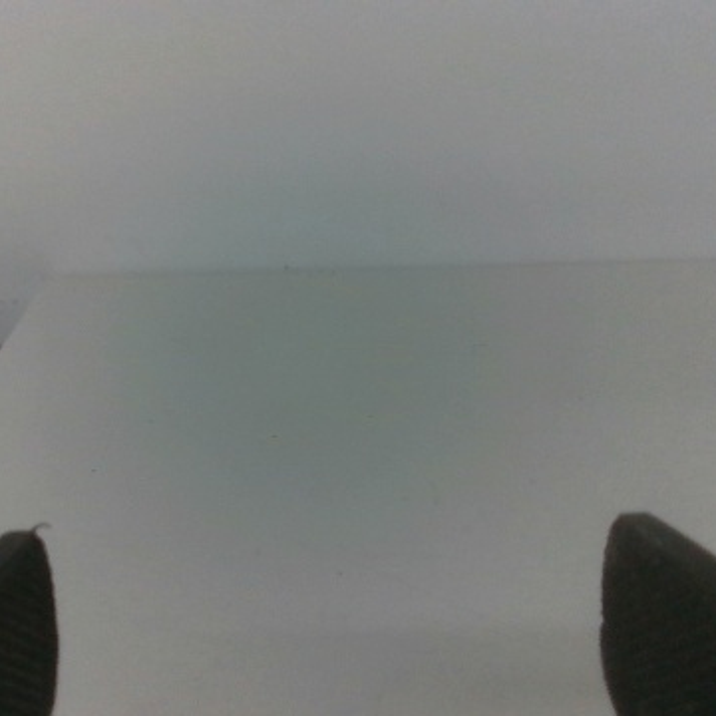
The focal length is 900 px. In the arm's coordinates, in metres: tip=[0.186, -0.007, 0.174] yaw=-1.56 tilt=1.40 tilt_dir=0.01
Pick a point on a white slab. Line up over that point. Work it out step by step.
White slab: at (331, 456)
Going straight down, the gripper lands: below the picture
Gap right in the picture ~ 0.014 m
Gap up in the picture ~ 0.264 m
Picture right, in the arm's axes = (cos(yaw), sin(yaw)) = (cos(-1.56), sin(-1.56)) = (0.011, -1.000)
Picture up, in the arm's axes = (-sin(yaw), cos(yaw)) = (1.000, 0.011)
Move = gap right * picture right + gap up * picture up = 0.014 * (0.011, -1.000) + 0.264 * (1.000, 0.011) = (0.264, -0.011) m
Target = tip + move = (0.186, -0.007) + (0.264, -0.011) = (0.450, -0.018) m
Distance to move = sqrt(0.264**2 + (-0.011)**2) = 0.264 m
Already lined up (within 0.02 m)? 0.264 >= 0.02, so no
